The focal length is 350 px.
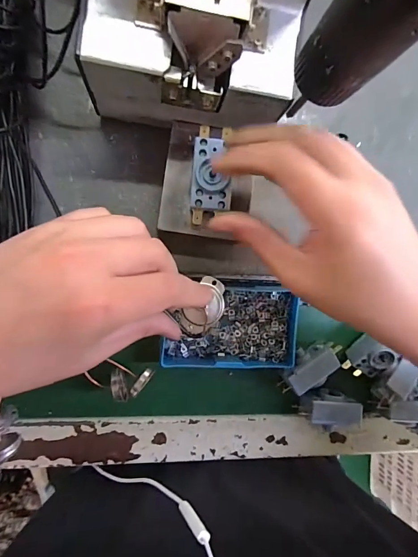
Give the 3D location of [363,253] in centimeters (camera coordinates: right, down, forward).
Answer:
(7.5, -1.2, 17.1)

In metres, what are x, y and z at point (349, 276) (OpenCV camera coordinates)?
(0.070, -0.001, 0.176)

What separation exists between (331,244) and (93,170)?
0.188 meters

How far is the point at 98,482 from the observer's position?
0.269 meters

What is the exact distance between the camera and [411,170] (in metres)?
0.308

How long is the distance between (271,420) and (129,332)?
0.647 feet

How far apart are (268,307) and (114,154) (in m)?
0.180

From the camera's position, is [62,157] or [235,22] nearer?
[235,22]

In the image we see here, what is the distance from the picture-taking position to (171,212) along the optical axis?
25.2 centimetres

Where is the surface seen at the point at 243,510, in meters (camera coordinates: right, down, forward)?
(0.026, 0.176, 0.277)

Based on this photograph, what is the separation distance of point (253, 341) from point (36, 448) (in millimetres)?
201

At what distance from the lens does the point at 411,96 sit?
303 mm

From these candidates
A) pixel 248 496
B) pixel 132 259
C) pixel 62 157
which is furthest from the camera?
pixel 248 496

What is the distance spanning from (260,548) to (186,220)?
232 mm

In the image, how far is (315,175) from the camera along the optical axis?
16.5cm

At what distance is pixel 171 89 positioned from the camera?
211 millimetres

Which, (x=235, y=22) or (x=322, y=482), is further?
(x=322, y=482)

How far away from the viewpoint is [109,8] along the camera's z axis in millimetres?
191

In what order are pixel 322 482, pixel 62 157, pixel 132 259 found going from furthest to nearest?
pixel 322 482 → pixel 62 157 → pixel 132 259

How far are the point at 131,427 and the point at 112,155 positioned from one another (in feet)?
0.746

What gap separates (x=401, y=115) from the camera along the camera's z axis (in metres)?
0.304

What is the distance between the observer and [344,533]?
0.270m
